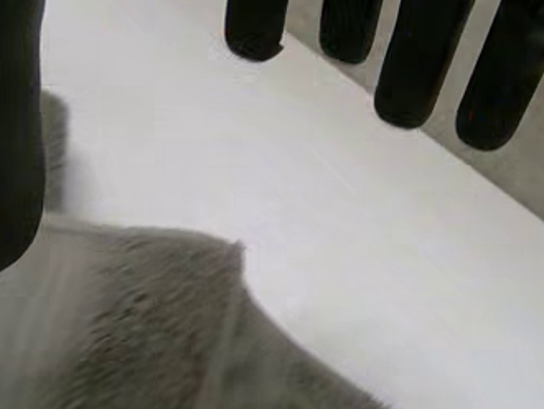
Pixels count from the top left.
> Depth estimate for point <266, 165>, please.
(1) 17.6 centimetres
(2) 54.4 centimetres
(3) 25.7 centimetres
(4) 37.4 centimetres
(2)
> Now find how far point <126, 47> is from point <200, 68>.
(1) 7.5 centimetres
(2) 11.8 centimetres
(1)
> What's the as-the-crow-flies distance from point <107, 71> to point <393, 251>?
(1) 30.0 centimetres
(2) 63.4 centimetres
(1)
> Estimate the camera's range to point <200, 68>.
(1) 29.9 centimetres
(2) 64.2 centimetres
(2)
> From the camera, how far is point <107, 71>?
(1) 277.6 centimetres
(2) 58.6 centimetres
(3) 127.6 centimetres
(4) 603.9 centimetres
(2)
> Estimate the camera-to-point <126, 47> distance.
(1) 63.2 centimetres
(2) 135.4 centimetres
(1)
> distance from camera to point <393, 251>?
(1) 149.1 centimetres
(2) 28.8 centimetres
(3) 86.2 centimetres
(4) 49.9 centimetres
(4)
